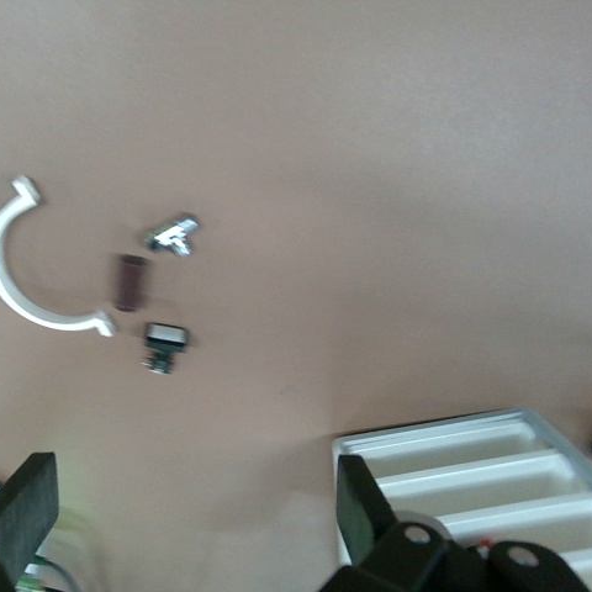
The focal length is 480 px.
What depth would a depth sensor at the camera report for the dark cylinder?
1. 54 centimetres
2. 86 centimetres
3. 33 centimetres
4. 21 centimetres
1
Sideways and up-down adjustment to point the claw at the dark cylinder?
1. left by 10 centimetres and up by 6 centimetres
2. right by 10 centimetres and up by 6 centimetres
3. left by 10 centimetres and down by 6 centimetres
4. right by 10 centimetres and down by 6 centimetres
1
